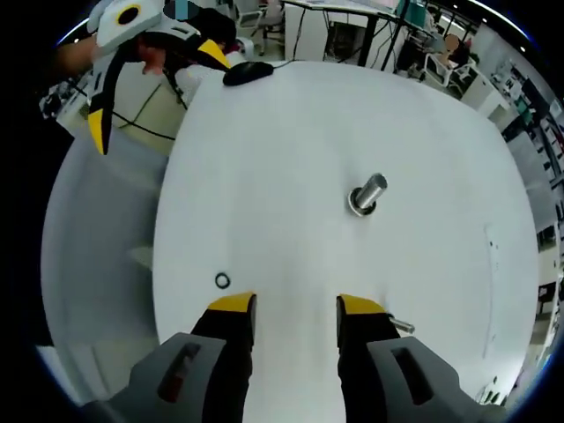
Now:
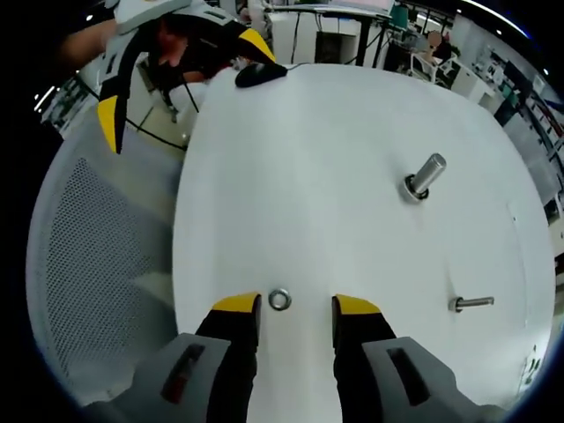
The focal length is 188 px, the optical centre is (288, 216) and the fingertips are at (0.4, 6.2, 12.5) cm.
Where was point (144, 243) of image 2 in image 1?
[130, 222]
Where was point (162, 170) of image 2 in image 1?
[150, 165]
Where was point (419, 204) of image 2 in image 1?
[364, 219]
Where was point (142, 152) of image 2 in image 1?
[129, 150]
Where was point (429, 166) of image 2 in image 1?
[369, 185]
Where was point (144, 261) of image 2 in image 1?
[129, 237]
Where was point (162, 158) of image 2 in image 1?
[150, 154]
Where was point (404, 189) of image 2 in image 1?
[348, 203]
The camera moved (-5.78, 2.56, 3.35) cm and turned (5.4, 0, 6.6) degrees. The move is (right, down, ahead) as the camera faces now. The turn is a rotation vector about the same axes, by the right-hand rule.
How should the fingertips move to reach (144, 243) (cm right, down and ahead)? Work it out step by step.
Same point in image 1: (130, 222)
Lens distortion: too large to triangulate
Depth ≈ 15.2 cm
Right of the camera ≈ -15.2 cm
Down from the camera ≈ 2.9 cm
From the fingertips = (right, down, depth) - fingertips = (-15.2, 2.9, 15.2) - (0.4, 6.2, 12.5) = (-15.6, -3.3, 2.7) cm
Between the fingers? no
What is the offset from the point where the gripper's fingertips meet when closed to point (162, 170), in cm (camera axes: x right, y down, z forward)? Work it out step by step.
Same point in image 1: (150, 165)
Lens distortion: noticeable, but triangulation still works here
Corrected for the turn = (150, 165) rotated by (-5.4, 0, -6.6) degrees = (148, 199)
Shift in y = 199 - 170 = 29 px
Pixels from centre = 199 - 216 = -17 px
Depth = (focal length * move down - pixels from centre * move ahead) / shift = (188 * 2.56 - (-17) * 3.35) / 29 = (481.28 - (-56.95)) / 29 = 538.23 / 29 = 18.6 cm
Right of the camera ≈ -15.4 cm
Down from the camera ≈ -5.6 cm
From the fingertips = (right, down, depth) - fingertips = (-15.4, -5.6, 18.6) - (0.4, 6.2, 12.5) = (-15.8, -11.8, 6.1) cm
Between the fingers? no
